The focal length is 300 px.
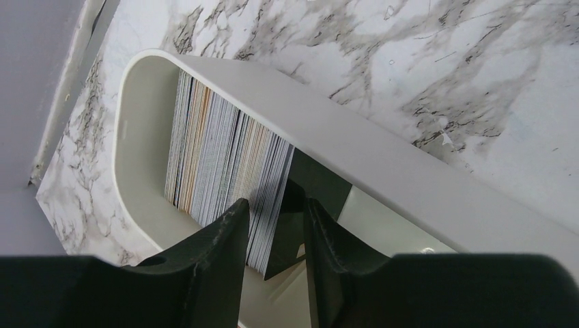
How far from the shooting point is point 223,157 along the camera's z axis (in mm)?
150

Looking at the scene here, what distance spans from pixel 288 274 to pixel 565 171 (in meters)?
0.142

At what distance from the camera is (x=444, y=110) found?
147mm

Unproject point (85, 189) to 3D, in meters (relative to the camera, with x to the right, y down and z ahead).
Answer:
(-0.255, 0.027, 0.362)

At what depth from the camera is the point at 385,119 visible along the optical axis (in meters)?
0.163

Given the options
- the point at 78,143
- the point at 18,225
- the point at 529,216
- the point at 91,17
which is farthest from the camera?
the point at 18,225

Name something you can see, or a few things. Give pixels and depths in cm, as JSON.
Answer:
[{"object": "tray", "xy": [382, 160], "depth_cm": 11.6}]

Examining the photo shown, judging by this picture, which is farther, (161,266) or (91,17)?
(91,17)

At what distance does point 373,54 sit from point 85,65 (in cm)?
29.9

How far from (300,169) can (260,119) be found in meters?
0.036

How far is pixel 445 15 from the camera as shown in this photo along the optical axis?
0.450ft

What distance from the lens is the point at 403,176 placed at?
0.111m

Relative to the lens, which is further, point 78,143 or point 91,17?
point 78,143

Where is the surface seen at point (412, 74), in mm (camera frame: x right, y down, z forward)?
(61, -48, 151)

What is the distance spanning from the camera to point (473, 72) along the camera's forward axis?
0.137m

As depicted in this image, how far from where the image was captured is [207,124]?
0.150 metres

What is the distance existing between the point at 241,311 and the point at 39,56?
334mm

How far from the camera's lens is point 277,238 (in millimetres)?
148
